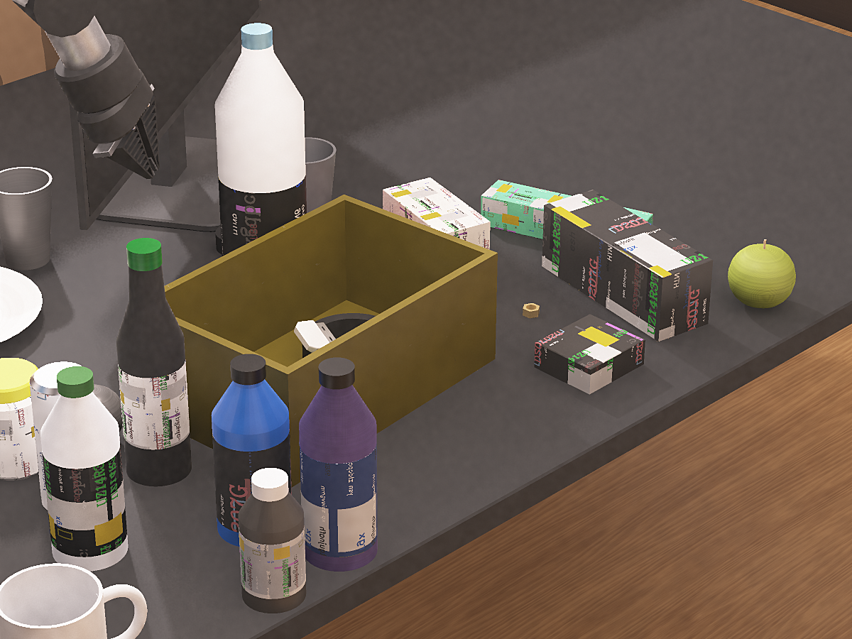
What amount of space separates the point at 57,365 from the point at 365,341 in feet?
0.924

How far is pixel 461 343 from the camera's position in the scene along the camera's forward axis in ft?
6.881

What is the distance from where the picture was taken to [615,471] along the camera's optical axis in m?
3.256

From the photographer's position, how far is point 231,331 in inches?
83.54

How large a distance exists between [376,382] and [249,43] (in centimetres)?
35.7

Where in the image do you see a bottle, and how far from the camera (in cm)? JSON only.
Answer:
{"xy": [339, 472], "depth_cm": 179.2}

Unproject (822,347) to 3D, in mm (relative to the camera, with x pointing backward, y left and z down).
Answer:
(-3583, -660, 47)

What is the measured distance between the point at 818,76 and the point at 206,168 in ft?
2.698

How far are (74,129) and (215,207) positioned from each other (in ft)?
1.039

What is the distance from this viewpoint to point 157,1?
231.8 centimetres

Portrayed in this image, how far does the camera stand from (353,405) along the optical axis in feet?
5.853

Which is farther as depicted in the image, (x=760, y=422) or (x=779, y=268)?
(x=760, y=422)

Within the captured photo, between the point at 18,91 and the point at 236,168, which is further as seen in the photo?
the point at 18,91

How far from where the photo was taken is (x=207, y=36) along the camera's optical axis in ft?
8.220

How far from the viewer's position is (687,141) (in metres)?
2.607

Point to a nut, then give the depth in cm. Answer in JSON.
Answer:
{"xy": [531, 310], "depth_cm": 222.4}

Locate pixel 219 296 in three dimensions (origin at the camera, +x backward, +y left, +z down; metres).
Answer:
(-2.090, 0.200, -0.022)

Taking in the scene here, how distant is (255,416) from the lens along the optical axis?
71.48 inches

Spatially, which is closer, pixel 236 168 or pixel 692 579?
pixel 236 168
